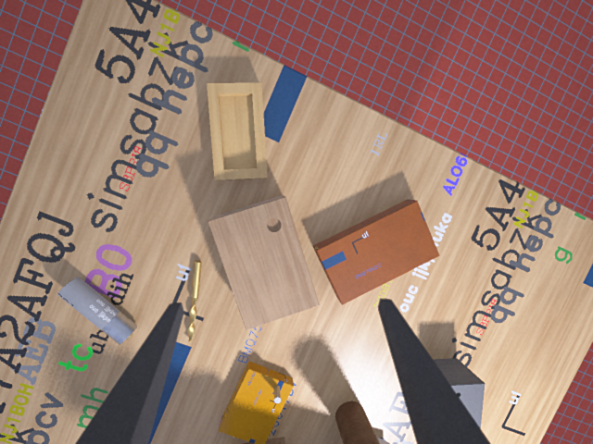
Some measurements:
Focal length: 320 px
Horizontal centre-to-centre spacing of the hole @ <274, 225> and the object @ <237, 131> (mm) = 86
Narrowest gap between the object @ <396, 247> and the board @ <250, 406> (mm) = 96
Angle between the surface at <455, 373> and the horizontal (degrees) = 90
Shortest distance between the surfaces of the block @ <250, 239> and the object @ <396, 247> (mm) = 13
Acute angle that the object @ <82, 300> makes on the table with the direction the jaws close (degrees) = 46
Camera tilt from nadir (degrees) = 9
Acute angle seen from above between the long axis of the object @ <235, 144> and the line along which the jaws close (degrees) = 87
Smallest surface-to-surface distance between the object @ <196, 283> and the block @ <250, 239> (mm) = 25
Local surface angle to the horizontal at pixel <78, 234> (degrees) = 0
